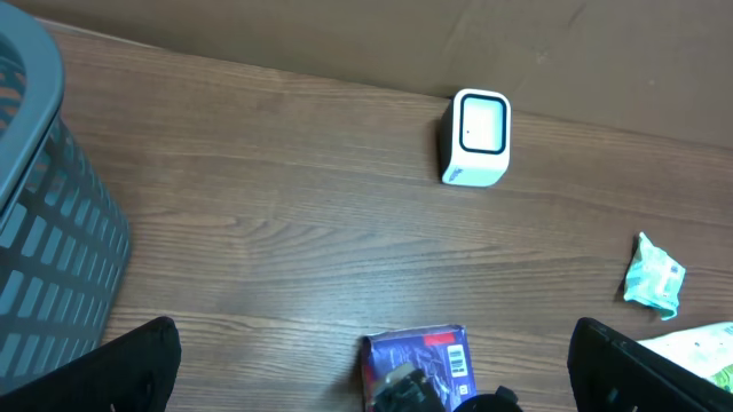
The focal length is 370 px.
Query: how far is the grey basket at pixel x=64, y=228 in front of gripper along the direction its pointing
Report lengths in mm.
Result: 178 mm
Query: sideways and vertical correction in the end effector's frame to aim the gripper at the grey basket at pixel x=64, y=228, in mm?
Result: 236 mm to the left, 68 mm down
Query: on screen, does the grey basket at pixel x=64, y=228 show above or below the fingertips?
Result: above
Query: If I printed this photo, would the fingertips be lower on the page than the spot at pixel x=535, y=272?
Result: yes
